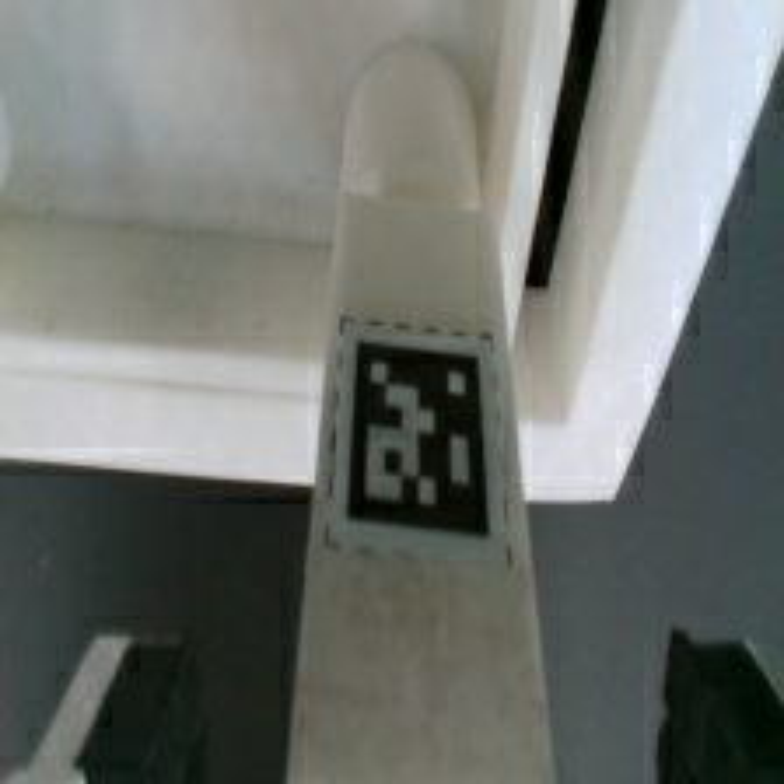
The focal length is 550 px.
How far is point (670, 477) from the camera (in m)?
0.200
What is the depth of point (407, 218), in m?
0.102
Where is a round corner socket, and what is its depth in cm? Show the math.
Location: (411, 124)
Opposite edges: (347, 113), (475, 130)
Span in the image = sqrt((475 - 347)**2 + (130 - 113)**2) = 129 px
Physical span ~ 2.9 cm
Depth = focal length * physical span / span in the image = 550 * 2.9 / 129 = 12.4 cm
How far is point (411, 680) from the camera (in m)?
0.067
